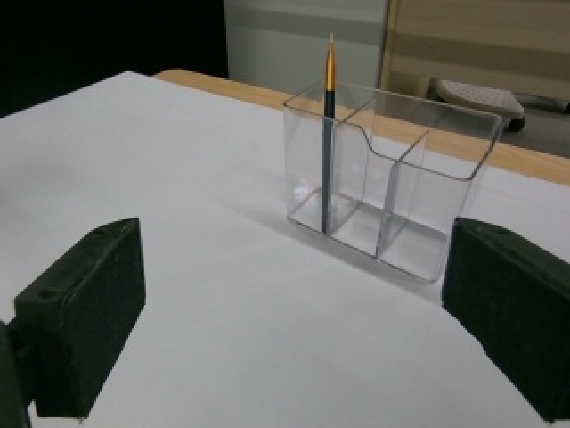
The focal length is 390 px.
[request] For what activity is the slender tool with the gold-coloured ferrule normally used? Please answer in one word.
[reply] Painting
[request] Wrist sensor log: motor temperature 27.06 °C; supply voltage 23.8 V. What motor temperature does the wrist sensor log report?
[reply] The reported motor temperature is 27.06 °C.
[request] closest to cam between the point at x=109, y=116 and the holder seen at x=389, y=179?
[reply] holder seen at x=389, y=179
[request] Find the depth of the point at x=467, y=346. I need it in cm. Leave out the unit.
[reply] 23.2
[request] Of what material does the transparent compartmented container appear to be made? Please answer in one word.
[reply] Plastic
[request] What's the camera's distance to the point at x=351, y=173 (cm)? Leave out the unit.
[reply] 26.1
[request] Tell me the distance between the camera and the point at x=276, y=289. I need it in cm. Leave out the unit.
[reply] 26.6
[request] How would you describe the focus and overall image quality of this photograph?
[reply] The photograph is slightly soft and grainy, although the main objects remain clearly discernible.
